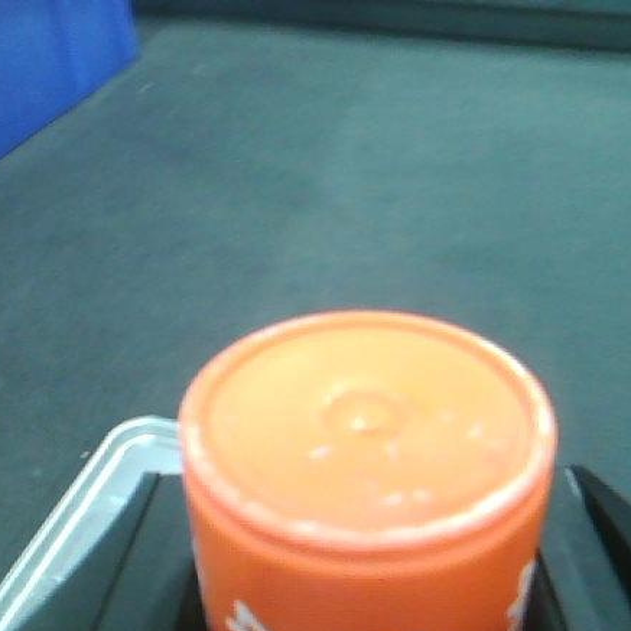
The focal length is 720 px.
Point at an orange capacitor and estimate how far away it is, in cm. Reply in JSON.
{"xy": [367, 477], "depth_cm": 7.2}
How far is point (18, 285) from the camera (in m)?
0.479
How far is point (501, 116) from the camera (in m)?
0.703
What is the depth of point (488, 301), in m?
0.470
